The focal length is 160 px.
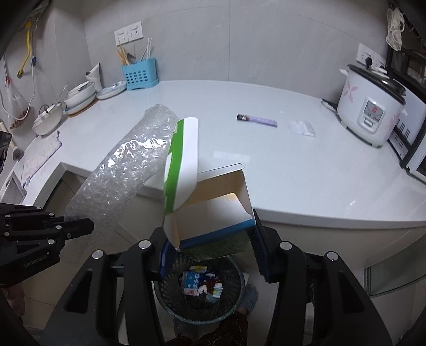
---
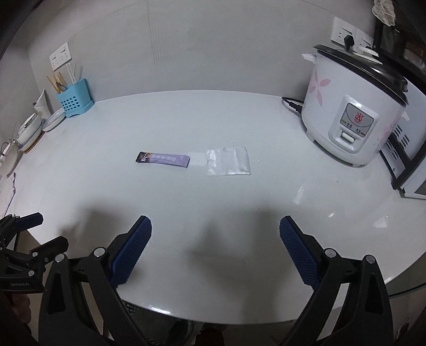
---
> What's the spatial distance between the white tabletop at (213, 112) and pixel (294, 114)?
about 22.1 centimeters
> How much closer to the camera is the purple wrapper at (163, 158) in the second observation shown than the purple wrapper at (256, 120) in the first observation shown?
10.4 centimeters
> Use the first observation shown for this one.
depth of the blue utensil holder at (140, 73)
about 55.1 centimeters
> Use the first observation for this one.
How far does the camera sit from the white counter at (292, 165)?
about 29.3 centimeters
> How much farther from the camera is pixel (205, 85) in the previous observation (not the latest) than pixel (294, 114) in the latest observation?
18.1 centimeters
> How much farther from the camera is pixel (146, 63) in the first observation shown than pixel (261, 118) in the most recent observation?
14.4 centimeters
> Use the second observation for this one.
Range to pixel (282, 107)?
about 41.3 centimeters
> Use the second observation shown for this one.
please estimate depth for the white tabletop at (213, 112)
about 38.7 centimeters
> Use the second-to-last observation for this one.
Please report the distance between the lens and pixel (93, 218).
about 13.1 centimeters
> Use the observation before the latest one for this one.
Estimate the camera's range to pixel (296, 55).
about 44.3 centimeters
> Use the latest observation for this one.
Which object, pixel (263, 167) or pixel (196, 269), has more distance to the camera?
pixel (263, 167)
